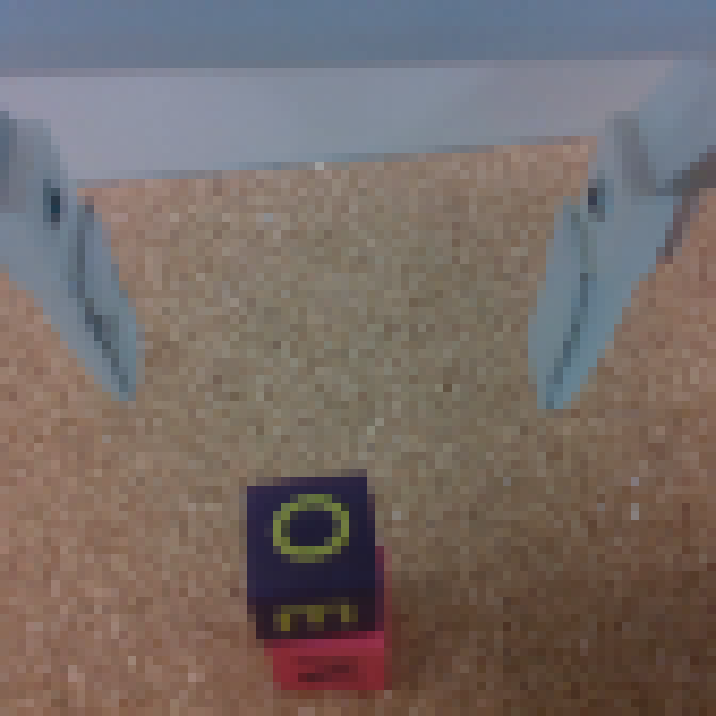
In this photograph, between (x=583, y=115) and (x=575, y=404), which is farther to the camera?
(x=583, y=115)

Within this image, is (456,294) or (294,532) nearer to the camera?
(294,532)

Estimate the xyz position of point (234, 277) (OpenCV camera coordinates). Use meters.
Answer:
(-0.058, -0.036, 0.395)

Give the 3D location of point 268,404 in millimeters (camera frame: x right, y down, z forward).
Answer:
(-38, 18, 351)

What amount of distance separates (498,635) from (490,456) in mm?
69

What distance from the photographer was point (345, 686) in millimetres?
276

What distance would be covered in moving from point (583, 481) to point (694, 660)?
0.229ft

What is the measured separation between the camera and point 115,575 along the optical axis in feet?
1.006

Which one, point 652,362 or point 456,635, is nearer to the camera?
point 456,635

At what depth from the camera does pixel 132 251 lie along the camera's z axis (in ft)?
1.329

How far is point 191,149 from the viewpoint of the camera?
43.5 centimetres

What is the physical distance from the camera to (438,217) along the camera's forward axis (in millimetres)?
419

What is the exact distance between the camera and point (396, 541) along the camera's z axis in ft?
1.029

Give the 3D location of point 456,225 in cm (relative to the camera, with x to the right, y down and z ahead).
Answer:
(4.1, -6.2, 41.5)

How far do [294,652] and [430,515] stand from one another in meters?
0.081

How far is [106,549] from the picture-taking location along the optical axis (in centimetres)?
31.3

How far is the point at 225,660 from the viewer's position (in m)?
0.288

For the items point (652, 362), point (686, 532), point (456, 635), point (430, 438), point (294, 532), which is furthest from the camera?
point (652, 362)

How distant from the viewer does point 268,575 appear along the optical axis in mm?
234

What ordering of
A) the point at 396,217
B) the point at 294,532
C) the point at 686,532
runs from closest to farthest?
the point at 294,532
the point at 686,532
the point at 396,217

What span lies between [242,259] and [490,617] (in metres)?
0.193

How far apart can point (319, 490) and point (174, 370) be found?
0.441 feet

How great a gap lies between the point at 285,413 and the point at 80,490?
0.262 feet
